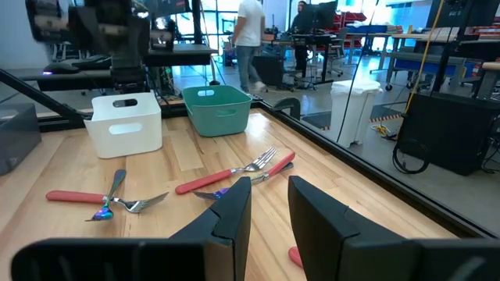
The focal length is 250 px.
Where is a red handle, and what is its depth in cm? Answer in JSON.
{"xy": [195, 184], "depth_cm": 40.2}
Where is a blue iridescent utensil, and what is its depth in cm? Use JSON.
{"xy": [103, 215], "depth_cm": 32.2}
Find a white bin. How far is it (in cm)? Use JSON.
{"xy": [123, 128], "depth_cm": 47.6}
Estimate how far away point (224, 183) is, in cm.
41.7
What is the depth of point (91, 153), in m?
0.514
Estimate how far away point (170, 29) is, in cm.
40.1
